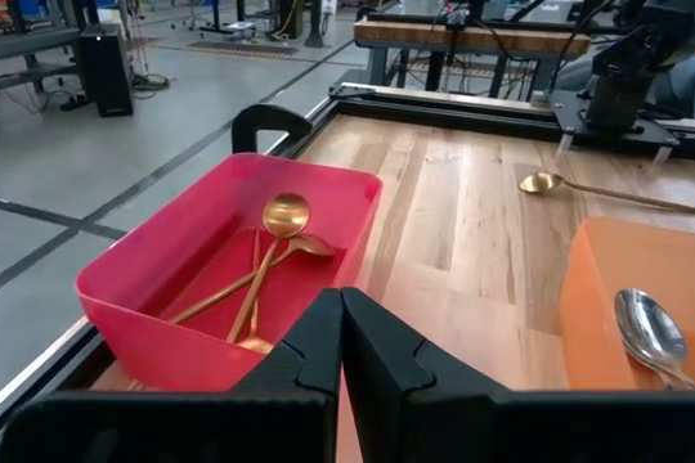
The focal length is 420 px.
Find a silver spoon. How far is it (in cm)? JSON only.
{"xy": [653, 336], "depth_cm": 24.7}
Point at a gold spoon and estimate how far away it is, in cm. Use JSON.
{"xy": [541, 181], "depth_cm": 43.9}
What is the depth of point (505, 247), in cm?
35.2
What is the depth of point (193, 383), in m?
0.21
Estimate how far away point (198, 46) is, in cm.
519.5
